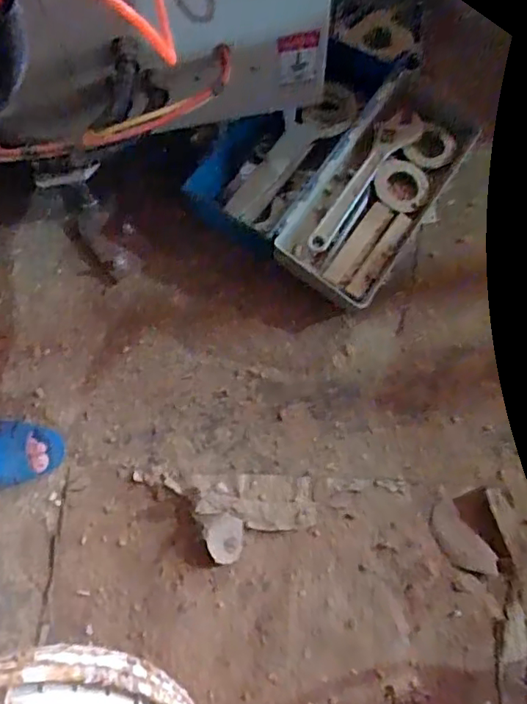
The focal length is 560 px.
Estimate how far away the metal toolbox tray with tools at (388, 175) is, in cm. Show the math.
Opposite edges: (441, 98), (313, 288)
Physical size ~ 35.0 cm
Apparent size = sqrt((441 - 313)**2 + (288 - 98)**2) = 229 px
Depth = focal length * physical size / apparent size = 560 * 35.0 / 229 = 85.6 cm
